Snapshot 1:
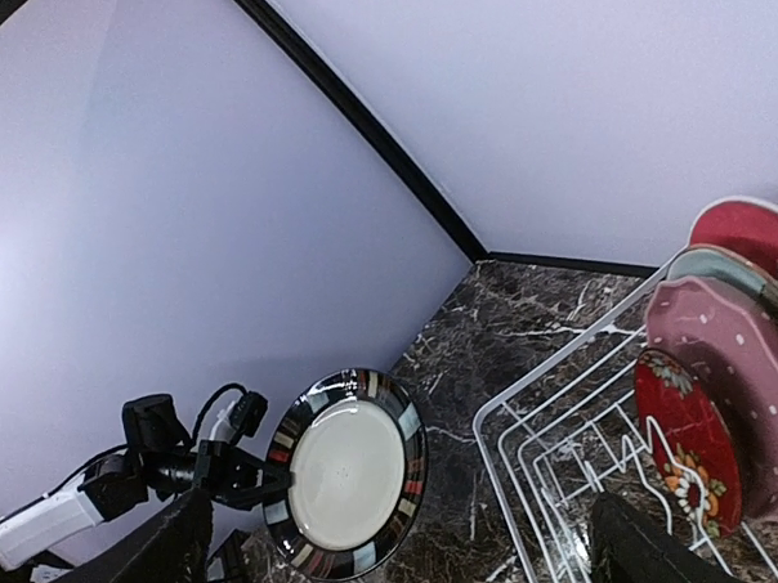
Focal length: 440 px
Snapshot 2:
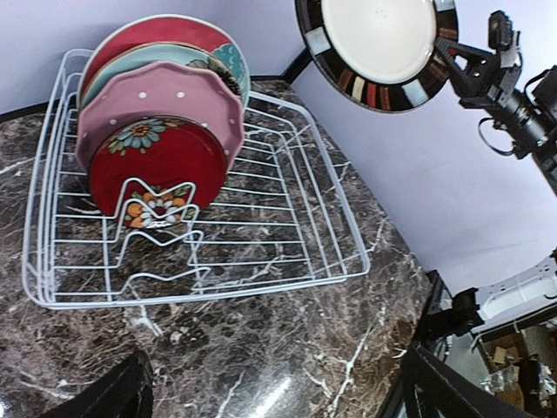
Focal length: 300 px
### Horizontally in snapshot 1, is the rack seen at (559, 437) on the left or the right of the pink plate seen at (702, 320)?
Left

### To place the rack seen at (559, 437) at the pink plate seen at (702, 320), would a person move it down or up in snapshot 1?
Up

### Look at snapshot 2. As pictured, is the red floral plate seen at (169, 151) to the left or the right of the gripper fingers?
Left

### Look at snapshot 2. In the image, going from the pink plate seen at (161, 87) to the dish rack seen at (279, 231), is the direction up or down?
Down

